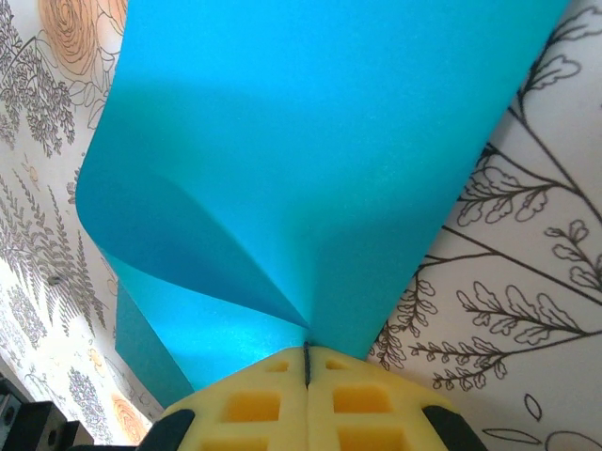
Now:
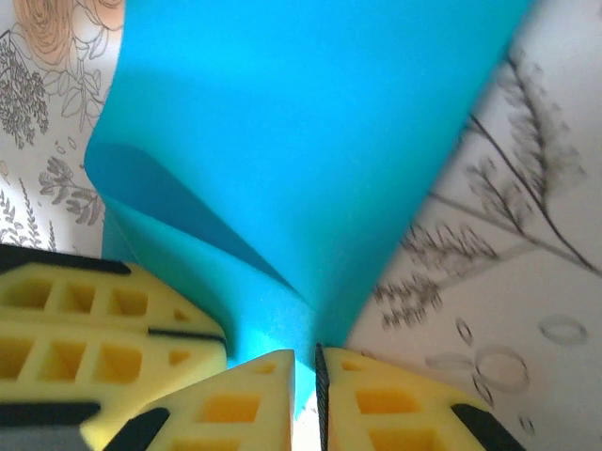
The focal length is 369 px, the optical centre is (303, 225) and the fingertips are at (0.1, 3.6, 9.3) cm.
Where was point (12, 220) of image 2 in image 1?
[42, 225]
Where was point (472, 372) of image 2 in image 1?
[540, 449]
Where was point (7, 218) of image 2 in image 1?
[38, 222]
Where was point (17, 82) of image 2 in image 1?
[44, 90]
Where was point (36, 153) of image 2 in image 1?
[63, 162]
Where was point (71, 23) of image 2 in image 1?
[95, 32]
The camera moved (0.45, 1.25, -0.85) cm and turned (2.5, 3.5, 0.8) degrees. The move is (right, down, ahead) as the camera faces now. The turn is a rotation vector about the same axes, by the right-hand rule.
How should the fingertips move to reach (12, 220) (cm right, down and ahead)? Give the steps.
Same point in image 1: (42, 225)
Lens distortion: small
With the camera's turn undone = (42, 225) rotated by (-2.5, -3.5, -0.8) degrees = (6, 245)
Parallax in y = 245 - 220 = 25 px
Pixels from centre = 245 - 225 = 20 px
Depth = (focal length · move down - pixels from centre · move ahead) / parallax = (369 · 1.25 - 20 · (-0.85)) / 25 = (461.25 - (-17)) / 25 = 478.25 / 25 = 19.1 cm
Right of the camera ≈ -15.3 cm
Down from the camera ≈ -0.3 cm
Offset = (right, down, depth) - fingertips = (-15.3, -0.3, 19.1) - (0.1, 3.6, 9.3) = (-15.4, -3.9, 9.8) cm
Is that point where the fingertips would close? no
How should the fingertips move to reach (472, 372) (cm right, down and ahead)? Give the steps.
Same point in image 1: (540, 449)
Lens distortion: small
With the camera's turn undone = (540, 449) rotated by (-2.5, -3.5, -0.8) degrees = (518, 460)
Parallax in y = 460 - 372 = 88 px
Pixels from centre = 460 - 225 = 235 px
Depth = (focal length · move down - pixels from centre · move ahead) / parallax = (369 · 1.25 - 235 · (-0.85)) / 88 = (461.25 - (-199.75)) / 88 = 661 / 88 = 7.5 cm
Right of the camera = (x - centre x) · depth / focal length = (472 - 303) · 7.5 / 369 = 3.4 cm
Down from the camera = (y - centre y) · depth / focal length = (372 - 225) · 7.5 / 369 = 3.0 cm
Offset = (right, down, depth) - fingertips = (3.4, 3.0, 7.5) - (0.1, 3.6, 9.3) = (3.3, -0.6, -1.8) cm
Is that point where the fingertips would close? maybe
